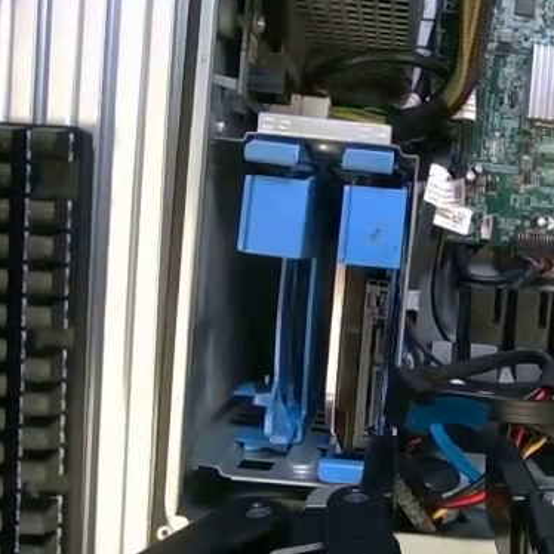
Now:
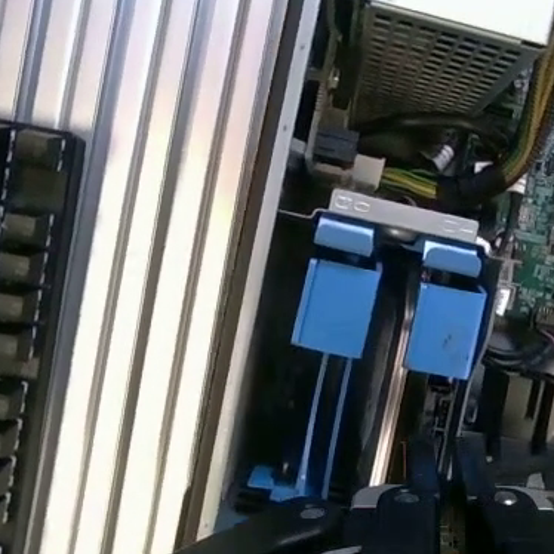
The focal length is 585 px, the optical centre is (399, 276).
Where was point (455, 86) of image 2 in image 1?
[380, 21]
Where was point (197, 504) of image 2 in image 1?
[168, 388]
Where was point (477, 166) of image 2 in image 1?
[428, 100]
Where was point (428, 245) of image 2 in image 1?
[347, 151]
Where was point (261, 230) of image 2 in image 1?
[193, 154]
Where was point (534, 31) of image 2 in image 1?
out of view
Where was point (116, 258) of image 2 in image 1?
[131, 235]
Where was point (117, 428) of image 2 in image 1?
[149, 387]
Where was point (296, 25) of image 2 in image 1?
out of view
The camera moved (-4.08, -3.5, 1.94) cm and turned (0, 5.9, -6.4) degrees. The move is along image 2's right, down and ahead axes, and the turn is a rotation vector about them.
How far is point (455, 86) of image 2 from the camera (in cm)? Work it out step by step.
Same point in image 1: (380, 21)
Lens distortion: small
Corrected for the turn = (380, 21) rotated by (0, -5.9, 6.4) degrees = (348, 16)
Shift in x = 348 - 455 = -107 px
Pixels from centre = 348 - 399 = -51 px
Depth = (focal length * move right - pixels from centre * move ahead) / shift = (585 * (-4.08) - (-51) * 1.94) / (-107) = (-2386.8 - (-98.94)) / (-107) = -2287.86 / (-107) = 21.4 cm
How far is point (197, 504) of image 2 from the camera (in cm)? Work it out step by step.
Same point in image 1: (168, 388)
Lens distortion: small
Corrected for the turn = (168, 388) rotated by (0, -5.9, 6.4) degrees = (83, 362)
Shift in y = 362 - 504 = -142 px
Pixels from centre = 362 - 276 = 86 px
Depth = (focal length * move down - pixels from centre * move ahead) / shift = (585 * (-3.5) - 86 * 1.94) / (-142) = (-2047.5 - 166.84) / (-142) = -2214.34 / (-142) = 15.6 cm
